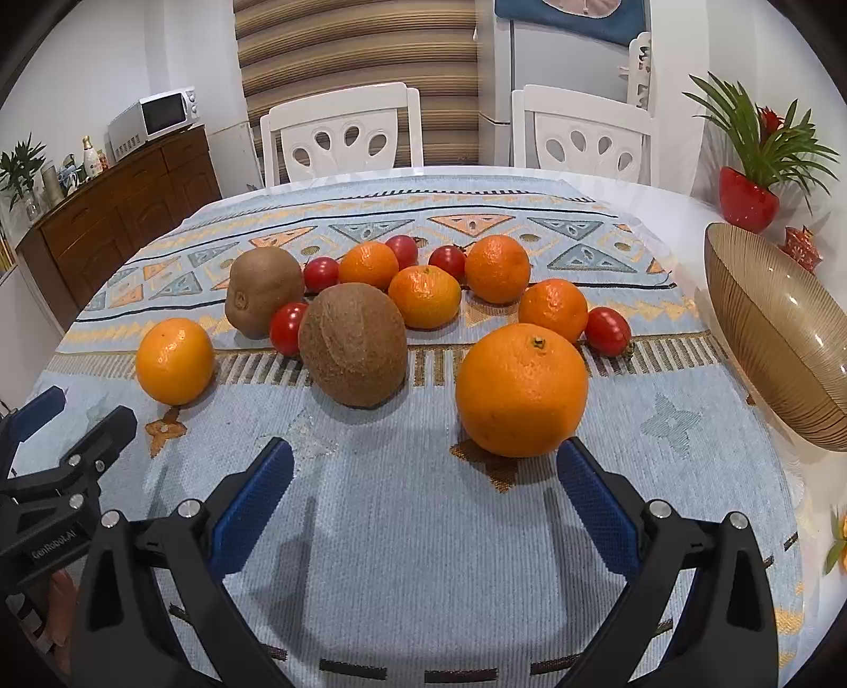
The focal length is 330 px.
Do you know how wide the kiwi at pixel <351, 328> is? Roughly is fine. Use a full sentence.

Width-wise, the kiwi at pixel <351, 328> comes in at 5 cm.

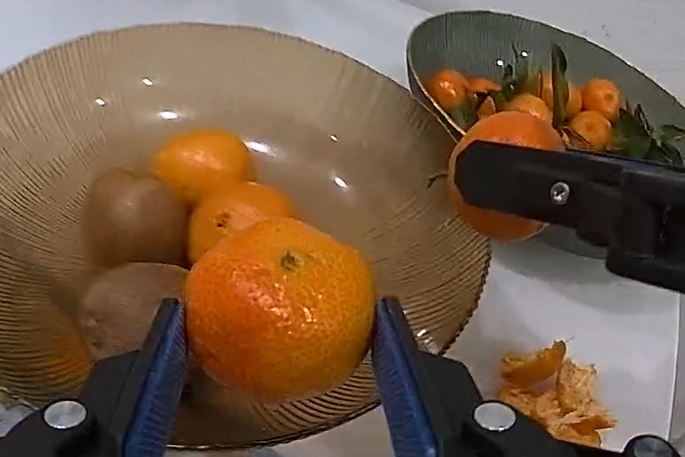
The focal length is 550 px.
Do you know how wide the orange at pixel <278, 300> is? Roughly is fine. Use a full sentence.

Width-wise, the orange at pixel <278, 300> comes in at 4 cm.

